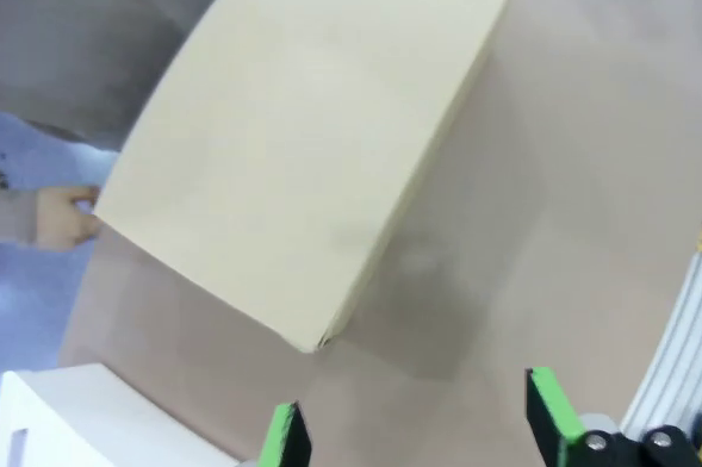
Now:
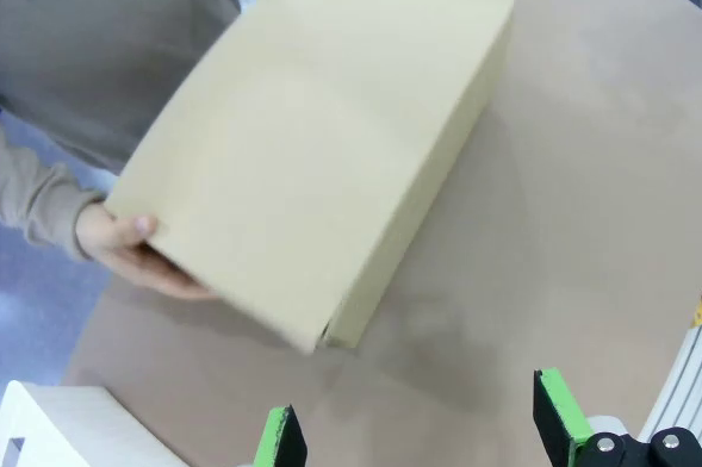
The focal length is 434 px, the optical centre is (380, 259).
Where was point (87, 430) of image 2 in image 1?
[88, 411]
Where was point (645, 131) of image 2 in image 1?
[637, 54]
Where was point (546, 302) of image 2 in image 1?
[547, 230]
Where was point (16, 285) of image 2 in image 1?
[6, 271]
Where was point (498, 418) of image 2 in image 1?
[507, 354]
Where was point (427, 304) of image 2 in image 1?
[425, 240]
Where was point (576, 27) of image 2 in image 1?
out of view
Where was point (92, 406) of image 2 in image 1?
[91, 385]
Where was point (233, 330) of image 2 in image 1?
hidden
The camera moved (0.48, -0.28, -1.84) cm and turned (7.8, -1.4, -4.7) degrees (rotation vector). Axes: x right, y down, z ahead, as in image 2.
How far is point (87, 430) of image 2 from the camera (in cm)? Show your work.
Same point in image 1: (88, 411)
Lens distortion: too large to triangulate
Estimated depth ≈ 31.6 cm
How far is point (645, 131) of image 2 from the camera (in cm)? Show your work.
Same point in image 1: (637, 54)
Lens distortion: too large to triangulate
Estimated depth ≈ 44.1 cm
